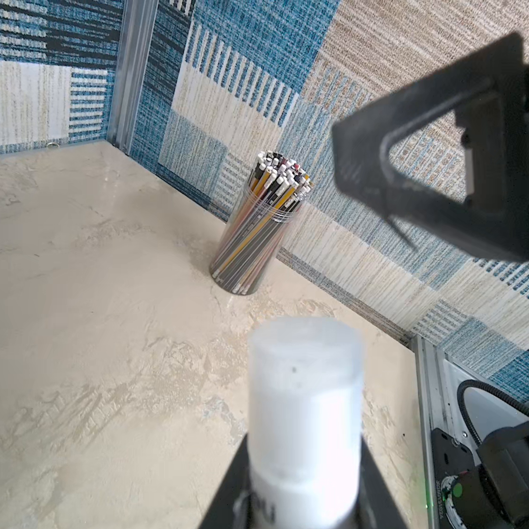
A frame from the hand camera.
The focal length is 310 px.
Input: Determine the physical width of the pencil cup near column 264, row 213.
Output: Probably around 7.7 cm.
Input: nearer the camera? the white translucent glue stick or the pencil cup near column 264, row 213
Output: It looks like the white translucent glue stick is nearer.
